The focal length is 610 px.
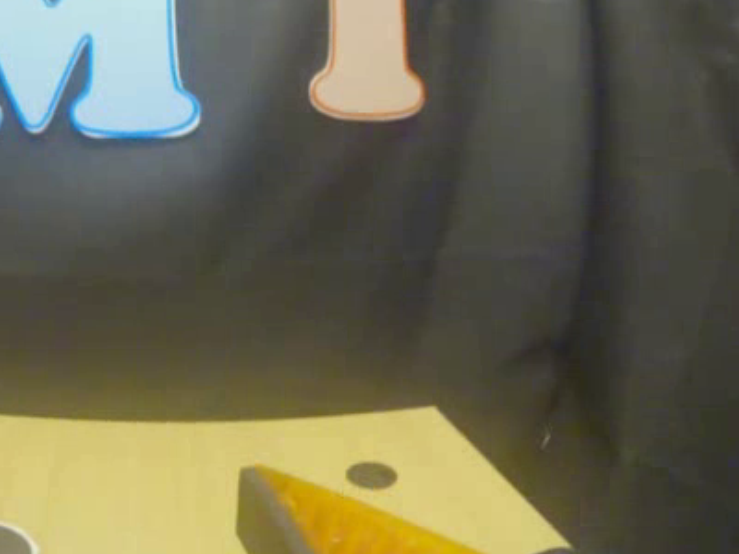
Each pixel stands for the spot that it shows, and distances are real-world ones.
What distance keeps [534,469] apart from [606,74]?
71.3 centimetres

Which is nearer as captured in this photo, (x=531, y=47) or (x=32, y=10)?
(x=32, y=10)

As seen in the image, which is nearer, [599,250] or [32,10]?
[32,10]

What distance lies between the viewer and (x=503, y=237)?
0.859m

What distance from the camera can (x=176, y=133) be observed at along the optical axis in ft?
2.166

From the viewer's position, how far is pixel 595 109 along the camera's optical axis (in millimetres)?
842

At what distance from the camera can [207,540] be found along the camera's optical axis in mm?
456

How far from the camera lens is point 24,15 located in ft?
1.819

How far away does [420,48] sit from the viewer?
757 millimetres

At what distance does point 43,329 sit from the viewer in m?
0.659

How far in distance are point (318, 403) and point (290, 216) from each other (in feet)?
0.991

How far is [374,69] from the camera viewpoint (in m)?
0.730

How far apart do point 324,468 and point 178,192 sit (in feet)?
1.318

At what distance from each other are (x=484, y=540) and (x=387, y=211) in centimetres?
48.0

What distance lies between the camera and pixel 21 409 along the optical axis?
2.210 ft

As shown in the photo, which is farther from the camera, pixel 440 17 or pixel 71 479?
pixel 440 17

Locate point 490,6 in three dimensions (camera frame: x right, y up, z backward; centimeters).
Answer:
(20.7, 40.6, -75.6)

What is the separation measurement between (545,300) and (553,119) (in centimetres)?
30.2

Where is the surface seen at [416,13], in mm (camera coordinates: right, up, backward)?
(93, 392, -745)

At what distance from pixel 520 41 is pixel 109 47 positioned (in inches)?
22.31

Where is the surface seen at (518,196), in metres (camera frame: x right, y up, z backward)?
(0.225, 0.120, -0.847)
